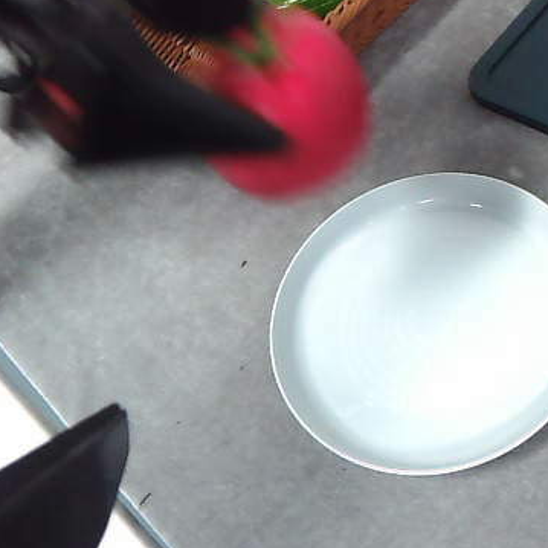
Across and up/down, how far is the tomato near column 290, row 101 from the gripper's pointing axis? The alignment correction needed for the tomato near column 290, row 101 in gripper coordinates is 2.2 centimeters left and 3.4 centimeters up.
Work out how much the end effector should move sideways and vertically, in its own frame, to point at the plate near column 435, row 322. The in-plane displacement from the gripper axis to the plate near column 435, row 322 amounts to 5.0 centimeters right and 10.5 centimeters down.
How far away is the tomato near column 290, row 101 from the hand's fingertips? The tomato near column 290, row 101 sits 16.3 centimeters from the gripper's fingertips.
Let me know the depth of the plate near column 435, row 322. Looking through the camera, the plate near column 435, row 322 is about 39.5 centimeters away.
